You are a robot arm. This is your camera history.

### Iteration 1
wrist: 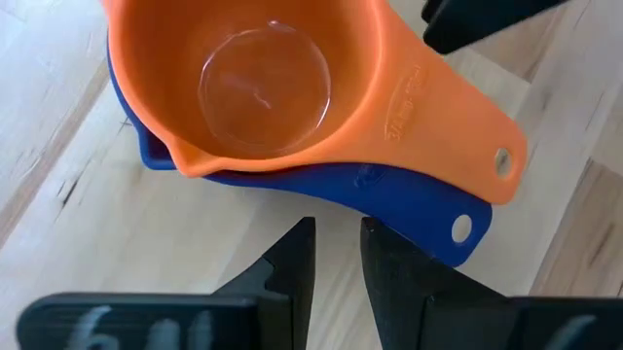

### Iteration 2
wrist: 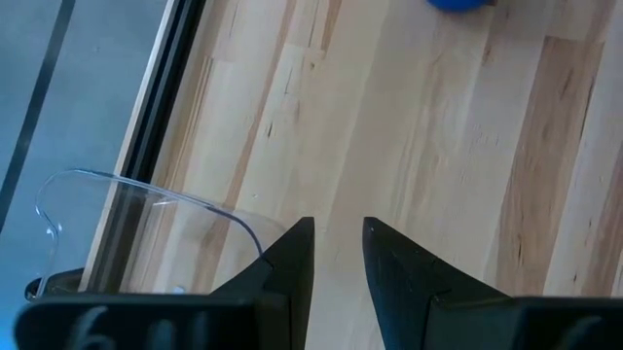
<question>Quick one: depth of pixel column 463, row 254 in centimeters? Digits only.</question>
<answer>26.0</answer>
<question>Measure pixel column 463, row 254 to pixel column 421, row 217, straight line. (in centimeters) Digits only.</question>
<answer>4.5</answer>
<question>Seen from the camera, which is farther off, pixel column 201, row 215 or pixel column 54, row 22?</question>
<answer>pixel column 54, row 22</answer>
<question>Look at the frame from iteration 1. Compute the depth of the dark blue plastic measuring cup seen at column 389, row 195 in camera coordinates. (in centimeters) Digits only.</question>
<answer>9.7</answer>
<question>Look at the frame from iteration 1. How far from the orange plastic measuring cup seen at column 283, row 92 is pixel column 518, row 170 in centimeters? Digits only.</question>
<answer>9.3</answer>
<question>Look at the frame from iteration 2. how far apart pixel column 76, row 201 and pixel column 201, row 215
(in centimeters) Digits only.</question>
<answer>13.9</answer>
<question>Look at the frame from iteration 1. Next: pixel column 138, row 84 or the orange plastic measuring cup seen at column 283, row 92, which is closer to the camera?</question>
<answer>pixel column 138, row 84</answer>
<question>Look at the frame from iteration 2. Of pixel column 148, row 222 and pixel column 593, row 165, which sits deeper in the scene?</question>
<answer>pixel column 148, row 222</answer>
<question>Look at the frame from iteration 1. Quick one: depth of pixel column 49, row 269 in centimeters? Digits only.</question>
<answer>13.5</answer>
